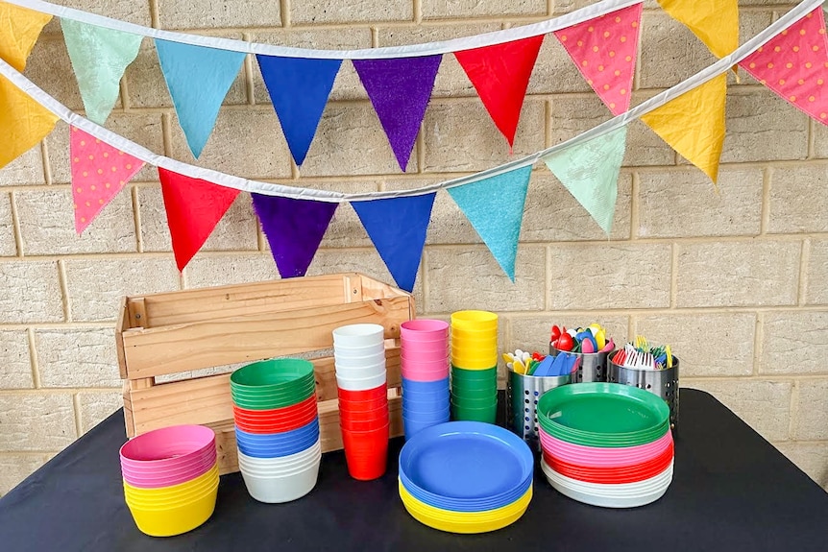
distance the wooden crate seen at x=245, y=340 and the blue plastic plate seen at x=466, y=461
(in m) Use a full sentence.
A string stretched from the wooden crate seen at x=245, y=340 to the blue plastic plate seen at x=466, y=461 would measure 0.36 m.

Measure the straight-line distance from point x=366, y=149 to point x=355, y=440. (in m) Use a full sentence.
The actual distance between point x=366, y=149 and point x=355, y=440 is close to 0.58 m.

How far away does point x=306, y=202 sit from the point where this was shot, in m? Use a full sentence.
The camera's distance to point x=306, y=202 comes out to 1.41 m.

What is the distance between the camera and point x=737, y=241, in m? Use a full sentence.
From the lens, point x=737, y=241 is about 1.57 m away.

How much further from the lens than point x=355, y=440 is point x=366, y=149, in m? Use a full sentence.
The offset in depth of point x=366, y=149 relative to point x=355, y=440 is 0.34 m.

